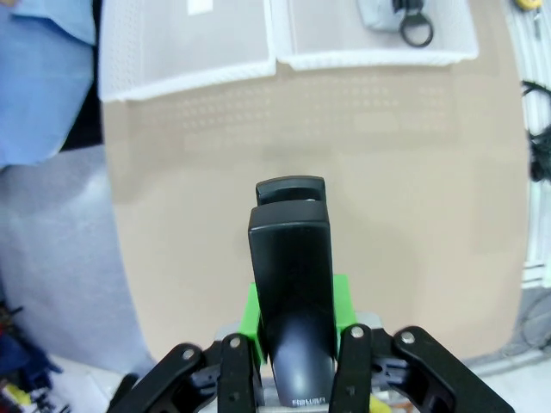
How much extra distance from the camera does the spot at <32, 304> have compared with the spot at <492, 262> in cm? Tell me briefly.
Approximately 139.5 cm.
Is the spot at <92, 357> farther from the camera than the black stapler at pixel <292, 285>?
Yep
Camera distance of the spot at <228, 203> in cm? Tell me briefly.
Around 39.6 cm.
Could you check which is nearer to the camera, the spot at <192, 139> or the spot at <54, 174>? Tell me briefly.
It's the spot at <192, 139>.
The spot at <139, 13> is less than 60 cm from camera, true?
Yep
